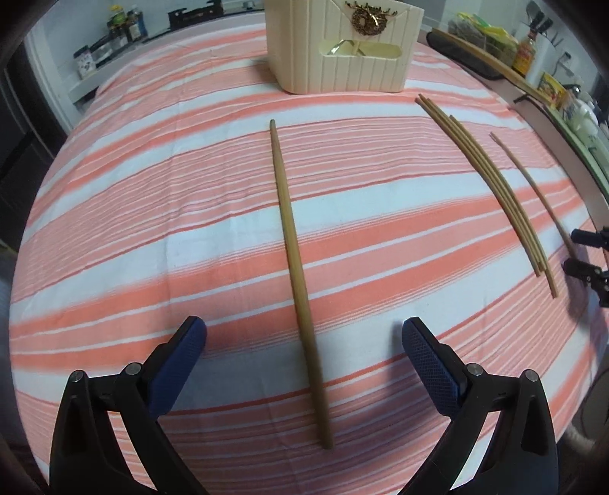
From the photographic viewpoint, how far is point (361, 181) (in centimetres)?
15.5

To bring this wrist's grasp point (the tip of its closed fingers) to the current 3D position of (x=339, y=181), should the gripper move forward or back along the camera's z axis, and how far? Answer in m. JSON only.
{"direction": "forward", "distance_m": 0.024}

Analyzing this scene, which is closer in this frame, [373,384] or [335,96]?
[373,384]

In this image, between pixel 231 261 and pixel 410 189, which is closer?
pixel 231 261

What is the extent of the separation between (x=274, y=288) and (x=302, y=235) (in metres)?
0.035

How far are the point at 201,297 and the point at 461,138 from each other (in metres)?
0.273

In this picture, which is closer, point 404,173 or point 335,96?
point 404,173

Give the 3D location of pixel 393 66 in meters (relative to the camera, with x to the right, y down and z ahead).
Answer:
(0.102, -0.208, 0.188)

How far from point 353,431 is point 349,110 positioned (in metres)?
0.250

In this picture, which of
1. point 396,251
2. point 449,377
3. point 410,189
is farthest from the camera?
point 410,189

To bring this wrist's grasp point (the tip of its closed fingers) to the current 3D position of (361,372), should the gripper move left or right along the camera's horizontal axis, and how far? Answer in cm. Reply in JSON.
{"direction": "right", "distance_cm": 3.0}

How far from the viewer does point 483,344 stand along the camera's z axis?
0.104m

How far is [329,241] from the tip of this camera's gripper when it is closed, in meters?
0.044

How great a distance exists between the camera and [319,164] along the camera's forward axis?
0.531 ft

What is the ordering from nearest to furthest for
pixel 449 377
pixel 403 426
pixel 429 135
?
pixel 449 377, pixel 403 426, pixel 429 135

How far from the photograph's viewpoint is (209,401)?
3.76 inches

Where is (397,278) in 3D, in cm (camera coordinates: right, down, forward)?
(5.3, 1.5, 12.5)

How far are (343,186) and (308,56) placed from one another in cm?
14.5

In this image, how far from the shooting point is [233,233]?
0.137 meters

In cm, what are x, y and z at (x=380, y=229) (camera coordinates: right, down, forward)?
(4.7, -1.4, 13.9)

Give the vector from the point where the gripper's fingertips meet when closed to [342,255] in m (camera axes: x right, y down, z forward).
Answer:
(0.023, -0.033, 0.001)

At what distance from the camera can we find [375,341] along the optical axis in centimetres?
11.0

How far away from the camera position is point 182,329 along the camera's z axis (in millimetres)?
92

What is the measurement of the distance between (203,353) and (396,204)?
5.83 inches

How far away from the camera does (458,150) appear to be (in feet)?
0.591

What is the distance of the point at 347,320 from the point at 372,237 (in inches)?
2.04

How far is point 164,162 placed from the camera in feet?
0.547
